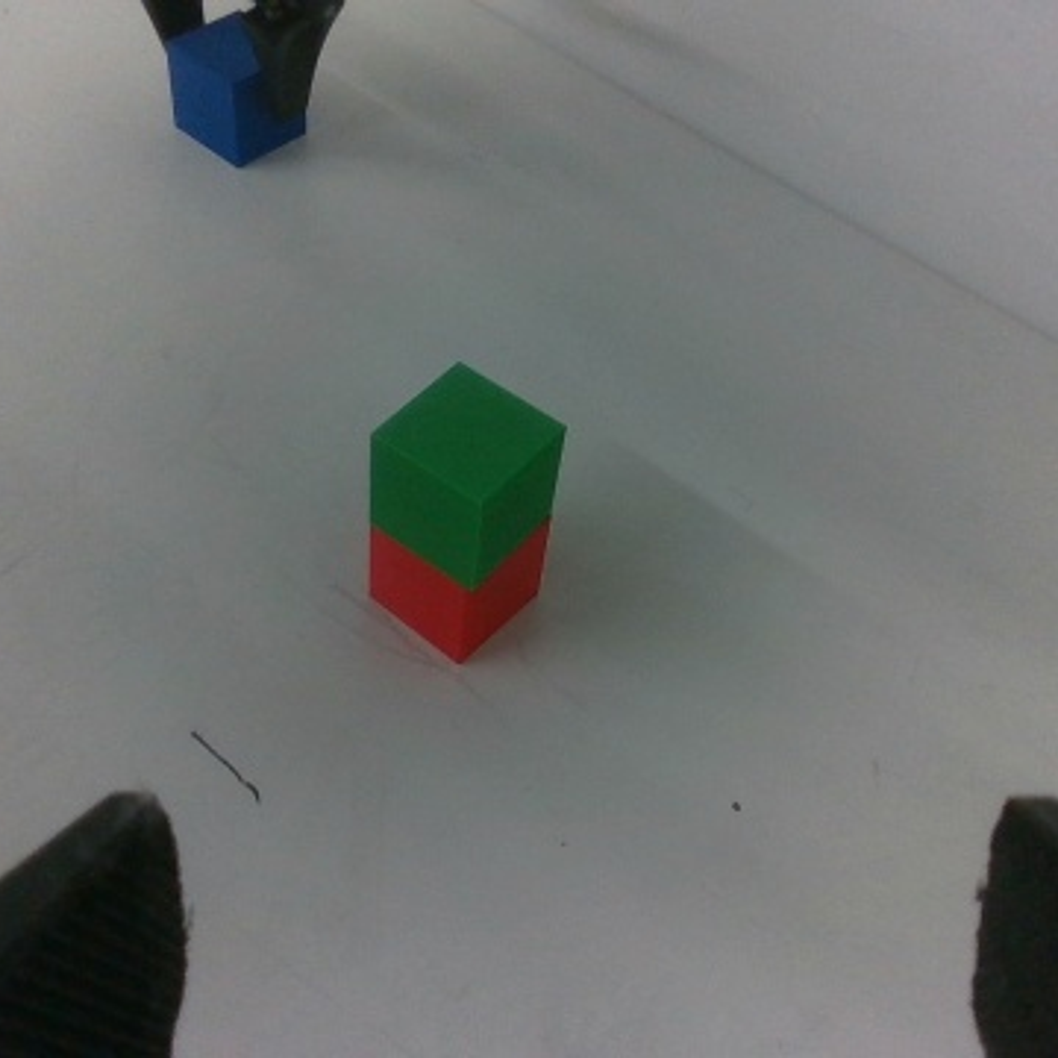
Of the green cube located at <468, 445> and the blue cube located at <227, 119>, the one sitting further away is the blue cube.
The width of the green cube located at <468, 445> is 71mm.
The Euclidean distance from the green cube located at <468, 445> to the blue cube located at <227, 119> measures 306mm.
